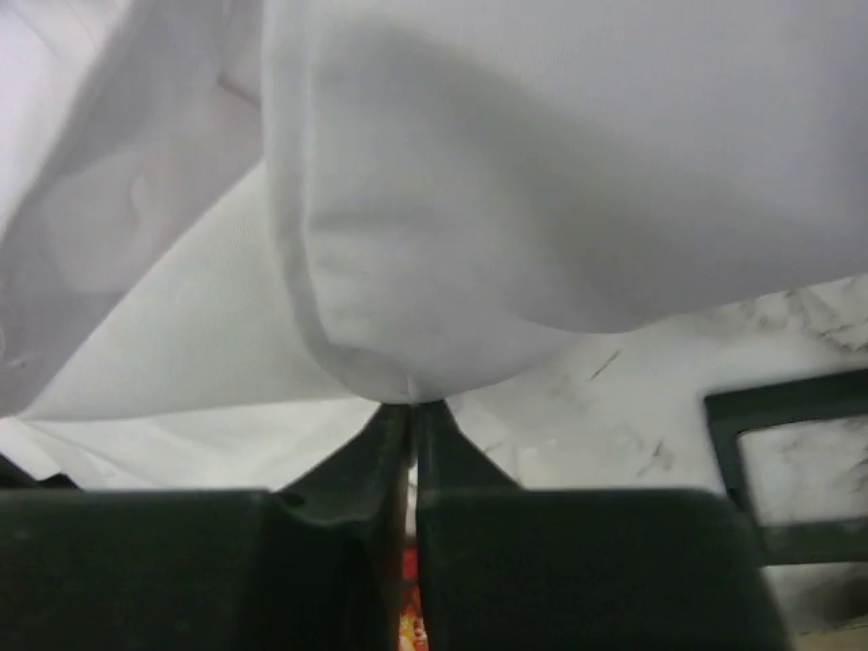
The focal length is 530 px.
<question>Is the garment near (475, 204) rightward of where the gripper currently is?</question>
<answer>Yes</answer>
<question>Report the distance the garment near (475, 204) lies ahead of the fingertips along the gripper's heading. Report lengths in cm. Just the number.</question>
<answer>2.3</answer>
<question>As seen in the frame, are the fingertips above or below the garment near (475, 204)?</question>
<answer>Below</answer>
